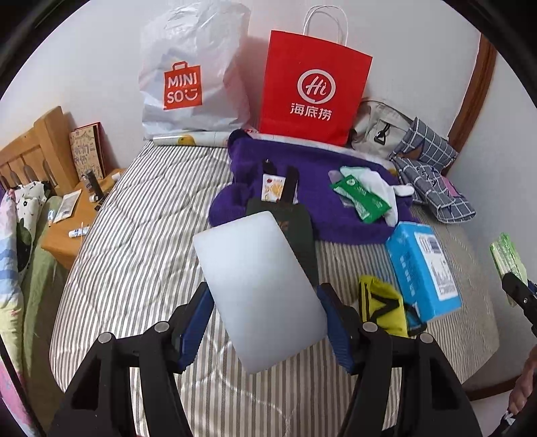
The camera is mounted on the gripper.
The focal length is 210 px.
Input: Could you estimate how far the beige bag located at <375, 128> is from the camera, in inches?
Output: Approximately 17.1 inches
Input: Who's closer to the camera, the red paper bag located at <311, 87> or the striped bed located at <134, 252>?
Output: The striped bed
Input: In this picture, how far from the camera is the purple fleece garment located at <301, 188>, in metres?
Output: Approximately 0.357 metres
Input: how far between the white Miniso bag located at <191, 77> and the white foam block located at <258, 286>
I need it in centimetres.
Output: Approximately 40.5 centimetres
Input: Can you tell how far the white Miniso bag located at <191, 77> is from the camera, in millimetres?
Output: Approximately 295 millimetres
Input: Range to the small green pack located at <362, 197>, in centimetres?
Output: Approximately 32.2 centimetres
